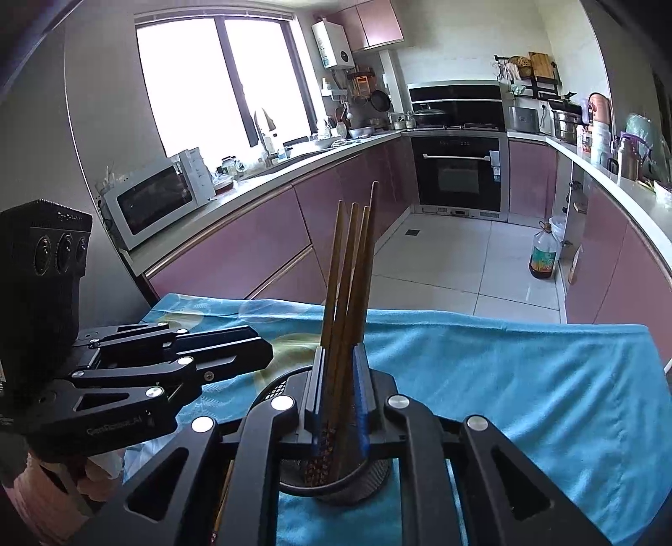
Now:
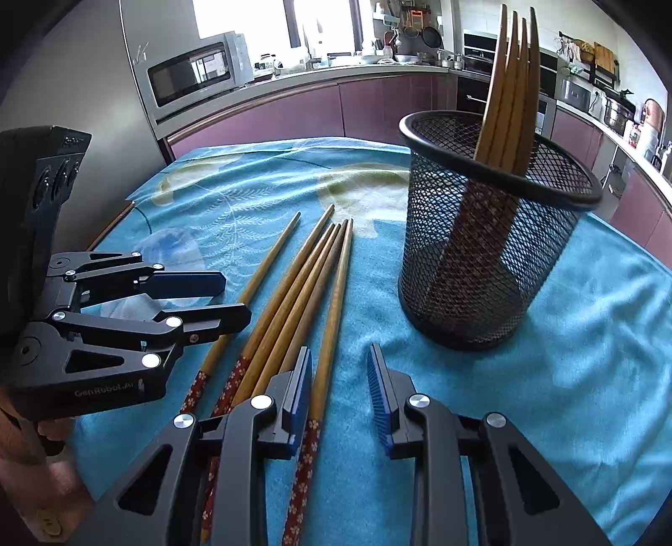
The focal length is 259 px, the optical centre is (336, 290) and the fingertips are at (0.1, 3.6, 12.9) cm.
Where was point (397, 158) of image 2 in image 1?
[314, 323]
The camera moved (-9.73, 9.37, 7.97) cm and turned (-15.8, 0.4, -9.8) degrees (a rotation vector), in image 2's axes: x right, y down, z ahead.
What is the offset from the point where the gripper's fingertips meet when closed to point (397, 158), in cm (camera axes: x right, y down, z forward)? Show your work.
Match in image 1: (314, 323)
Lens distortion: too large to triangulate
Depth by eye ≈ 25.2 cm
Right of the camera ≈ 6.7 cm
Down from the camera ≈ -14.6 cm
Offset = (right, down, depth) - fingertips = (6.7, -14.6, 25.2) - (0.1, 3.6, 12.9) = (6.6, -18.2, 12.3) cm
Would the fingertips close on that exact spot? no
